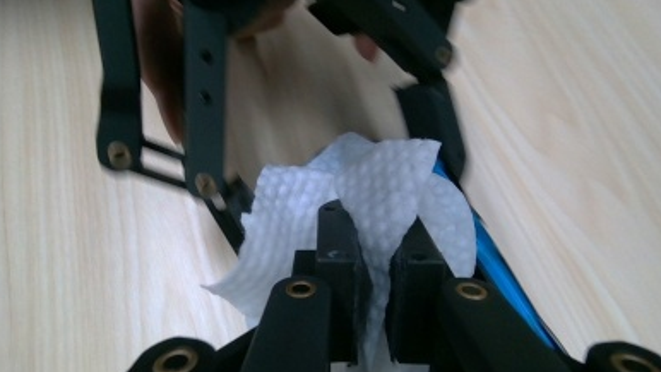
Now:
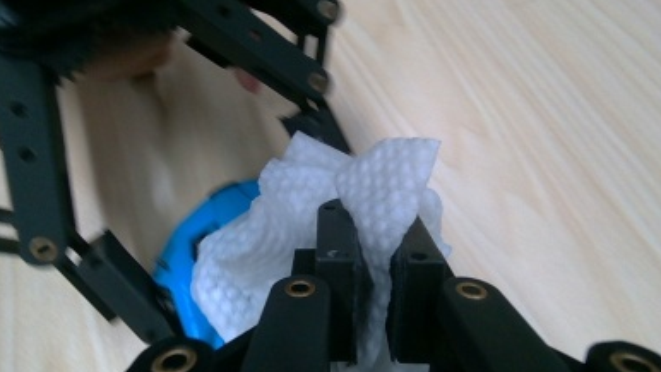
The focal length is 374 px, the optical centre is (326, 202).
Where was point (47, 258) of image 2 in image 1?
[208, 193]
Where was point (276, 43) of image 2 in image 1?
[418, 15]
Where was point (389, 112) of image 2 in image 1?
[481, 93]
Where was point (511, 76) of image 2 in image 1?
[602, 68]
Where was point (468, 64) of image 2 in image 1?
[560, 53]
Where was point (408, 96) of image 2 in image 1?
[500, 80]
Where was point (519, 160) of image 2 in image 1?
[607, 151]
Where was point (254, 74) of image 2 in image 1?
[379, 43]
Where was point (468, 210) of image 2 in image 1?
[555, 193]
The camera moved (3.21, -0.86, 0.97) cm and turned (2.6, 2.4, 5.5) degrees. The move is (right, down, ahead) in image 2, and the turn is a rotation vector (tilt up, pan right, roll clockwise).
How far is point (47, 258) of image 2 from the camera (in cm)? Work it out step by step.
In image 1: (208, 193)
Lens distortion: small
Corrected for the turn = (208, 193) rotated by (-2.6, -2.4, -5.5) degrees = (191, 222)
Disparity in x = 191 − 47 = 144 px
Pixels from centre = 191 − 326 = -135 px
Depth = (focal length × move right − pixels from centre × move ahead) ÷ disparity = (374 × 3.21 − (-135) × 0.97) ÷ 144 = (1200.54 − (-130.95)) ÷ 144 = 1331.49 ÷ 144 = 9.2 cm
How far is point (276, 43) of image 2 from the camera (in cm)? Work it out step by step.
In image 1: (418, 15)
Lens distortion: small
Corrected for the turn = (418, 15) rotated by (-2.6, -2.4, -5.5) degrees = (383, 30)
Disparity in x = 383 − 276 = 107 px
Pixels from centre = 383 − 326 = 57 px
Depth = (focal length × move right − pixels from centre × move ahead) ÷ disparity = (374 × 3.21 − 57 × 0.97) ÷ 107 = (1200.54 − 55.29) ÷ 107 = 1145.25 ÷ 107 = 10.7 cm
